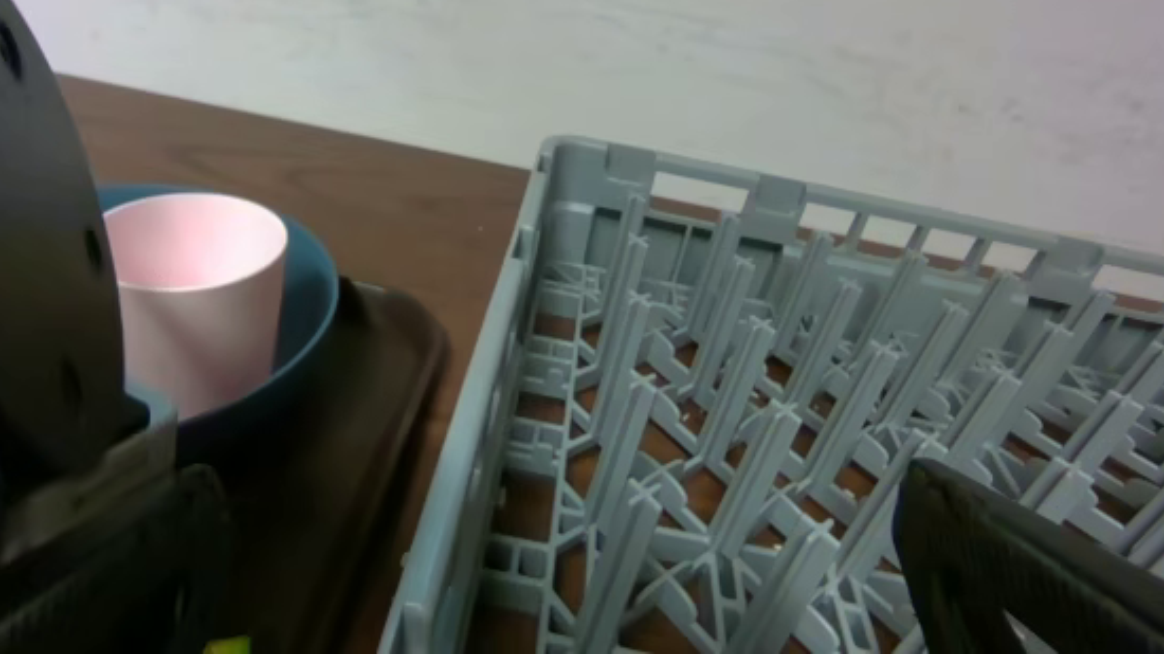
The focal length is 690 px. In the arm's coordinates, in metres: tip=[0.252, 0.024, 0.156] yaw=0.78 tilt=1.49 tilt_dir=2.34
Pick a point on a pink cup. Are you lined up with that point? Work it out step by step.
Pink cup: at (197, 242)
Going straight down, the gripper lands: below the image
Offset right in the image ≈ -0.145 m
Offset up in the image ≈ 0.204 m
Image right, in the arm's axes = (cos(yaw), sin(yaw)) = (cos(0.78), sin(0.78)) = (0.711, 0.703)
Image up, in the arm's axes = (-sin(yaw), cos(yaw)) = (-0.703, 0.711)
Move = offset right × image right + offset up × image up = -0.145 × (0.711, 0.703) + 0.204 × (-0.703, 0.711) = (-0.247, 0.043) m
New position = tip + move = (0.252, 0.024) + (-0.247, 0.043) = (0.005, 0.067) m
Length of the move = √((-0.247)² + 0.043²) = 0.251 m
Lined up (within 0.02 m)? 0.251 ≥ 0.02, so no
